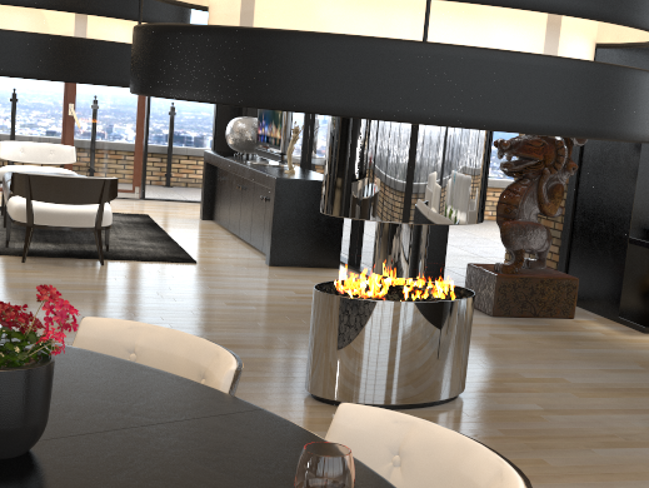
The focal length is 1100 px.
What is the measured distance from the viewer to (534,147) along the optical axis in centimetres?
786

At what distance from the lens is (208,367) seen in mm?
2680

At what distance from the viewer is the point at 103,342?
290 centimetres

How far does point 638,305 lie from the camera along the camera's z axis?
8.03 meters

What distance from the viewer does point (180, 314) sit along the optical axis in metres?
6.97

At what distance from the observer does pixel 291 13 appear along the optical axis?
98 cm

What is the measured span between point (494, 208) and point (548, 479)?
4338 mm

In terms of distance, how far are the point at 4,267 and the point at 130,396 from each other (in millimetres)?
6056

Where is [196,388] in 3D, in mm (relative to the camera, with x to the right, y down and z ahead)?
(-282, 321, 2449)

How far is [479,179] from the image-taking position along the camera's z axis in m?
5.28

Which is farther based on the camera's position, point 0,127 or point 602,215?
point 0,127

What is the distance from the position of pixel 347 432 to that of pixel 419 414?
2935 mm

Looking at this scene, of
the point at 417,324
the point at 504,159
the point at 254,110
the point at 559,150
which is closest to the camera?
the point at 417,324

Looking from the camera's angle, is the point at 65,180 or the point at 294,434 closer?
the point at 294,434

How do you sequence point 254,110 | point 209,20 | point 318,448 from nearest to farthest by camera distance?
1. point 209,20
2. point 318,448
3. point 254,110

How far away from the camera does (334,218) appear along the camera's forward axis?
932cm

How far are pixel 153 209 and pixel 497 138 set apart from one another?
17.2 ft

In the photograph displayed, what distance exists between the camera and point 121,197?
1330 cm

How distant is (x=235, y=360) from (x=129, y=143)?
10955mm

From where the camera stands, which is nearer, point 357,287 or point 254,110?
point 357,287

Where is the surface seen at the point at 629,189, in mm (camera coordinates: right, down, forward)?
(2210, -393, 7939)

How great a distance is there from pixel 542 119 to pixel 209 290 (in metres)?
7.04

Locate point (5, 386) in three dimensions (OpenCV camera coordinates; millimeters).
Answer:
(-530, 237, 1849)
